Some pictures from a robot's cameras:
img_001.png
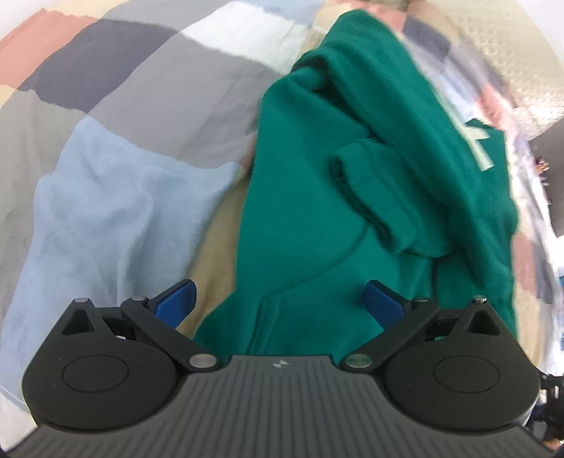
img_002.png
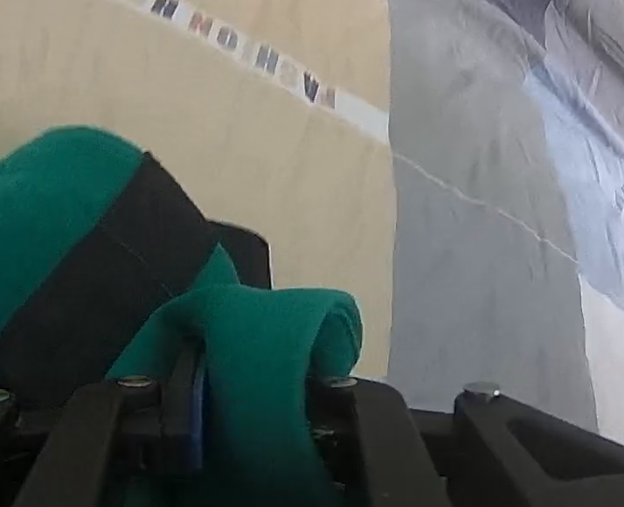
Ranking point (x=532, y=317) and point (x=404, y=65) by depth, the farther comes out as point (x=404, y=65).
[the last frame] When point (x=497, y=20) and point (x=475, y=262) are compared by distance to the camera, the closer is point (x=475, y=262).
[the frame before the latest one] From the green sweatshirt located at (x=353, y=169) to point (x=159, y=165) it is 16.7 centimetres.
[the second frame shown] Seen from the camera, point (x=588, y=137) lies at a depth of 56.8 centimetres.
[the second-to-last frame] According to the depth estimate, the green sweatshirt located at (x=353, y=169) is 22.7 centimetres from the camera.
